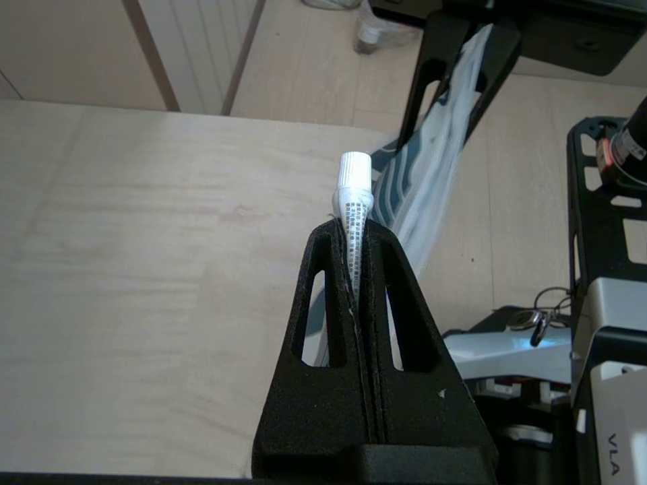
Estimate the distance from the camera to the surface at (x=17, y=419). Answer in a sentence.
From where the picture was taken, the surface at (x=17, y=419) is about 239 millimeters away.
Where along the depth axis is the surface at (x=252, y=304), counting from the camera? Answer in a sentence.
The surface at (x=252, y=304) has a depth from the camera of 272 millimeters.
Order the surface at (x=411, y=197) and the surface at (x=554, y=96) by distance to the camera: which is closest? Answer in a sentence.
Looking at the surface at (x=411, y=197) and the surface at (x=554, y=96), the camera sits closer to the surface at (x=411, y=197).
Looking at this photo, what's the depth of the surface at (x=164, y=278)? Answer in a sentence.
The camera is separated from the surface at (x=164, y=278) by 280 millimeters.
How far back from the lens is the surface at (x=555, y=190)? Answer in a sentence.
The depth of the surface at (x=555, y=190) is 1216 millimeters.
